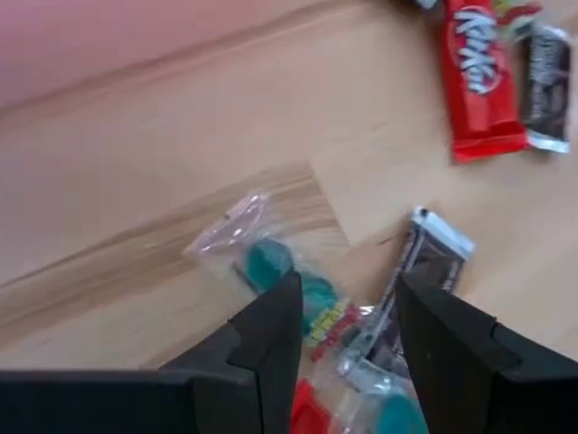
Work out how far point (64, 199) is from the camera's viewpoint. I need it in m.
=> Roughly 0.139 m.
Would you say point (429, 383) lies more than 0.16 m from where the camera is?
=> No
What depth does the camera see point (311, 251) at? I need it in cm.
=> Estimated at 15.6 cm.
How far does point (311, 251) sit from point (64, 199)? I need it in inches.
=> It comes to 3.5 in.
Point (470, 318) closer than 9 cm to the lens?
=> Yes
